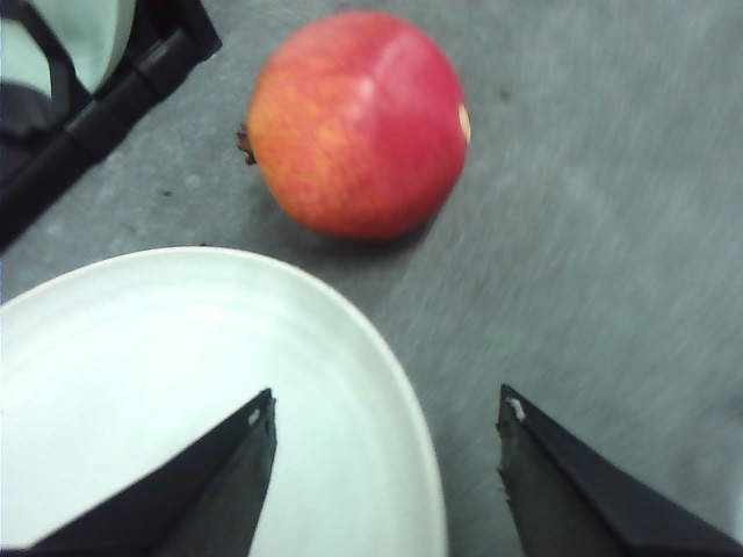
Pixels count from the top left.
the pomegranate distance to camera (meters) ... 0.168
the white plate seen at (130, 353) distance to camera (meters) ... 0.207
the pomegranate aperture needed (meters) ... 0.078
